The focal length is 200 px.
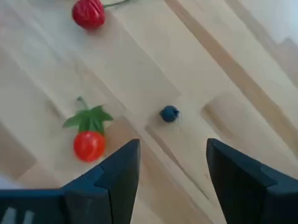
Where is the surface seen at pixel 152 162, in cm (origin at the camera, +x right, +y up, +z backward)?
(0.4, -4.5, -18.0)

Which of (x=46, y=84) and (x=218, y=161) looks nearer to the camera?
(x=218, y=161)

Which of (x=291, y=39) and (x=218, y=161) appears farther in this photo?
(x=291, y=39)

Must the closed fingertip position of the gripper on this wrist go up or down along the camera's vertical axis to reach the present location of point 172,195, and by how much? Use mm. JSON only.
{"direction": "down", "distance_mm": 57}

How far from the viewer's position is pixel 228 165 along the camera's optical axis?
0.077m

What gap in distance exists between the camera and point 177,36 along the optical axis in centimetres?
17.9

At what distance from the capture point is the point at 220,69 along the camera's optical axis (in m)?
0.181

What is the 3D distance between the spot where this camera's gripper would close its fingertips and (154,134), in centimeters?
7.2

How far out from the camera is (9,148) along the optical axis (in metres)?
0.176

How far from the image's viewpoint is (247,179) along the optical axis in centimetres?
6.4

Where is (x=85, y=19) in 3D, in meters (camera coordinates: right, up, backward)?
(-0.051, 0.075, -0.163)

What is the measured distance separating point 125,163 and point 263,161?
0.162m

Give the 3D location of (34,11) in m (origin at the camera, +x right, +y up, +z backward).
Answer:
(-0.097, 0.084, -0.174)

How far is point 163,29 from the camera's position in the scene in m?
0.179

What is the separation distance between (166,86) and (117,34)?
2.48 inches

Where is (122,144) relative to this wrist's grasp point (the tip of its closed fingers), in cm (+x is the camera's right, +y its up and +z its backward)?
(-3.9, -1.0, -7.1)

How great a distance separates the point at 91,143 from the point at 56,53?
3.28 inches

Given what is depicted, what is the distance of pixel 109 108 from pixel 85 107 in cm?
2.0

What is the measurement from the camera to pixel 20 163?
17.7cm

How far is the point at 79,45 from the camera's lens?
17.6cm

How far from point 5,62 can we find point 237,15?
209mm

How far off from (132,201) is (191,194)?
113mm

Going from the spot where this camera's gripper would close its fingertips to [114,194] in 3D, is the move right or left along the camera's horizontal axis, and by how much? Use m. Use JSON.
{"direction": "left", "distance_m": 0.026}

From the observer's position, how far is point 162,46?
0.179 m
